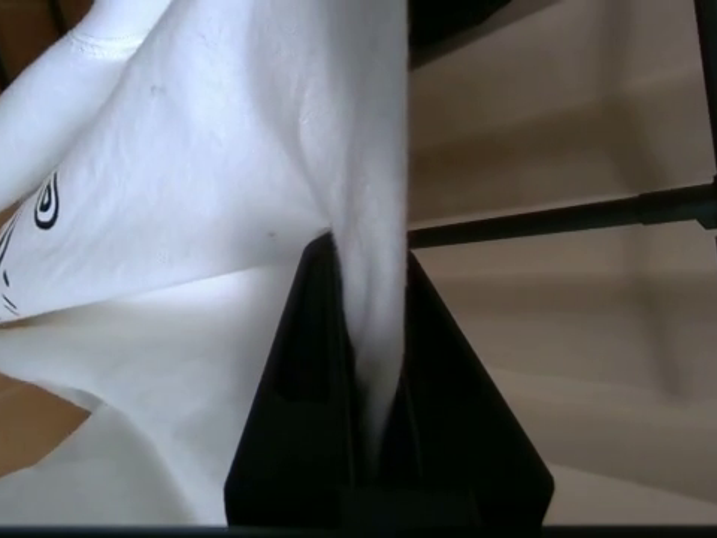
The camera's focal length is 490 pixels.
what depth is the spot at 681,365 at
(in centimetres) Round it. 51 cm
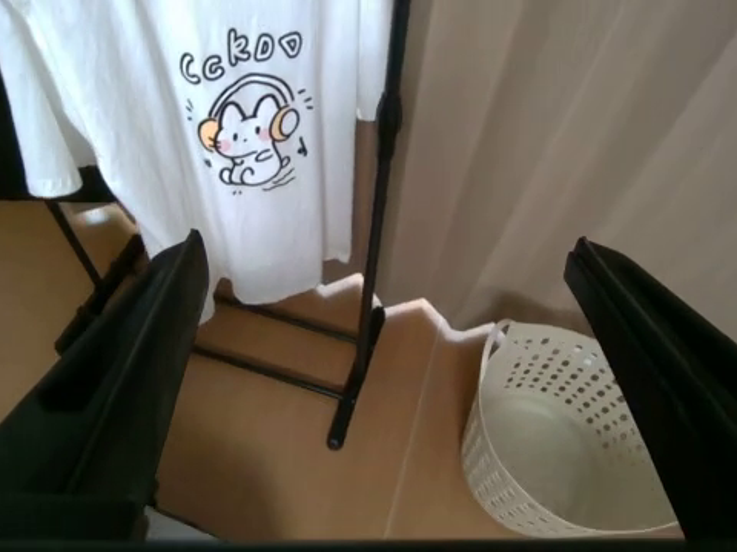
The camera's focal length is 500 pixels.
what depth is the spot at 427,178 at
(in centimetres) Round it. 95 cm
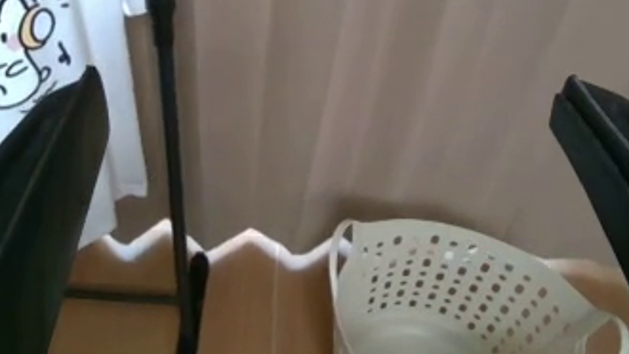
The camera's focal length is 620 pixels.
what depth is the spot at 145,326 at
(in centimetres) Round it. 119 cm
